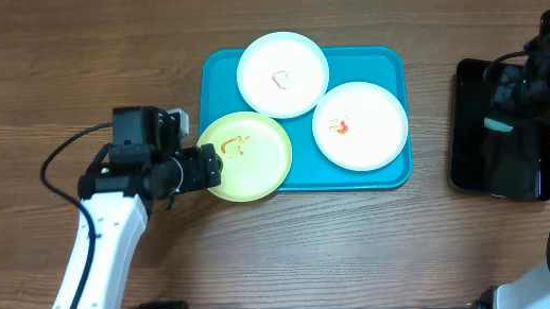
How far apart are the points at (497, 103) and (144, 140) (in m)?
0.53
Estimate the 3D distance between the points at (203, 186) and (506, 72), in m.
0.51
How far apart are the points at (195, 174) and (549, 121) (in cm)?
55.1
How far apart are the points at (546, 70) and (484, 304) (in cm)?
34.2
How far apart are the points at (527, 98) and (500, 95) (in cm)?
4.8
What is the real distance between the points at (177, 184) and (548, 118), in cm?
57.5
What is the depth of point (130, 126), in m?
0.62
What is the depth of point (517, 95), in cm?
74.3
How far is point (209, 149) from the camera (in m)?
0.75
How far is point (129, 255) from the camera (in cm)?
52.4
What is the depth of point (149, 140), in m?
0.64
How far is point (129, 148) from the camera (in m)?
0.62
